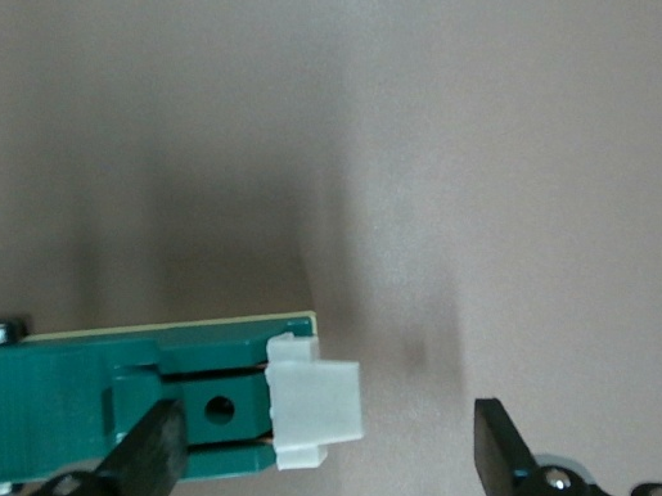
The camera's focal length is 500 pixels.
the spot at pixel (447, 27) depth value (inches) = 8.0
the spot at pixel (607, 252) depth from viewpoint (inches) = 8.1
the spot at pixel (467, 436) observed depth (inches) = 8.0
